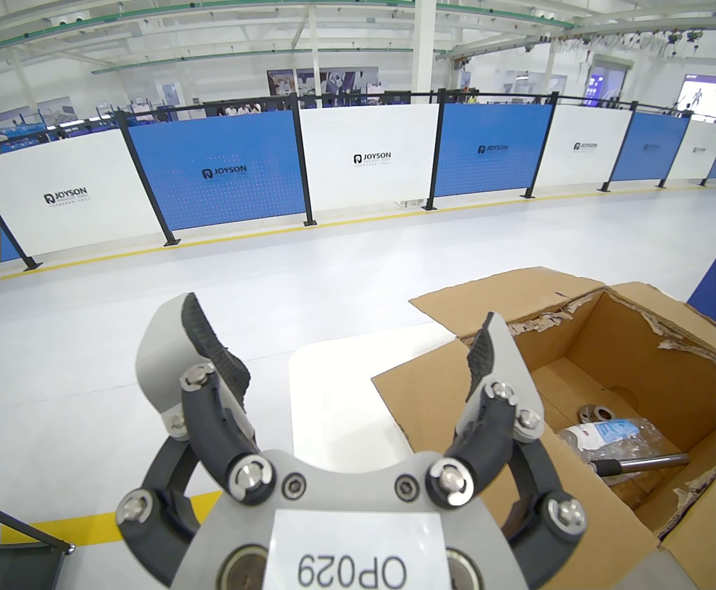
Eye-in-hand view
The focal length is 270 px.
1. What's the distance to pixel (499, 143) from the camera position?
About 289.6 cm.
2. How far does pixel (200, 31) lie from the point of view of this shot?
About 579.2 cm.
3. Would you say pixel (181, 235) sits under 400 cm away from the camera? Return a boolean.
True
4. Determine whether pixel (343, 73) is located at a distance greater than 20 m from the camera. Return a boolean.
False
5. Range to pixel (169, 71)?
About 608.0 cm.
